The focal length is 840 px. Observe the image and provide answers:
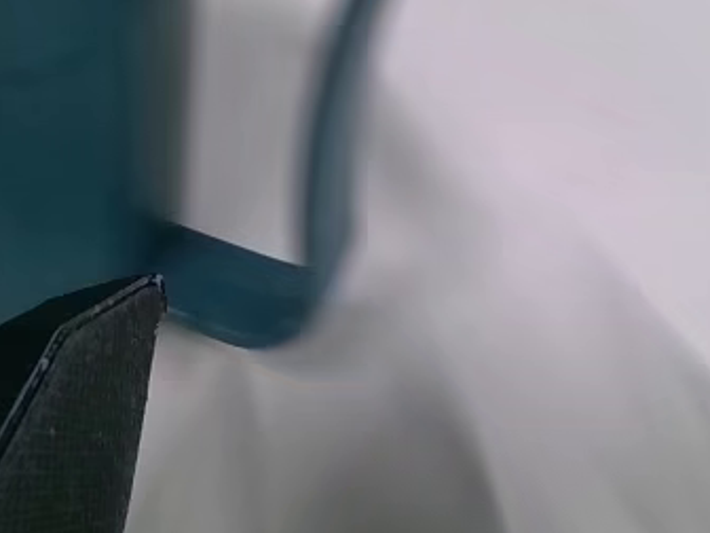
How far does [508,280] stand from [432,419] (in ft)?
0.133

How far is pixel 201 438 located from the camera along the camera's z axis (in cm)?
13.1

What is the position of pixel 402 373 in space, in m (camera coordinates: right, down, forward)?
(0.008, 0.019, 0.148)

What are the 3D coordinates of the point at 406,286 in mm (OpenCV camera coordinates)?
(10, 4, 163)

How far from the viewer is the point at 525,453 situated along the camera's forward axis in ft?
0.460

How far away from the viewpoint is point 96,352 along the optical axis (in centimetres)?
7.9

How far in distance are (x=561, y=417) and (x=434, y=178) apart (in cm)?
6.3

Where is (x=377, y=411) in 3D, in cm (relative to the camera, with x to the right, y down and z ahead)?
(0.4, 2.4, 14.1)

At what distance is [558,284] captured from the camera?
0.172m

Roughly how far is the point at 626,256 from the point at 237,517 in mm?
104

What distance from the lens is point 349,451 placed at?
5.30 inches

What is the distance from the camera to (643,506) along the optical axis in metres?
0.136

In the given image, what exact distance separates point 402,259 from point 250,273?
36 mm

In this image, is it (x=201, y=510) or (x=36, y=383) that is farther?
(x=201, y=510)

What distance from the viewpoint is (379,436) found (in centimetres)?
13.8

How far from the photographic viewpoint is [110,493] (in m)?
0.081

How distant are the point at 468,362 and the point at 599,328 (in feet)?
0.101

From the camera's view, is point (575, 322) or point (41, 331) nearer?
point (41, 331)

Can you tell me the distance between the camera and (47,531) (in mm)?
67

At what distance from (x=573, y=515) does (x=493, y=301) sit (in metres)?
0.046
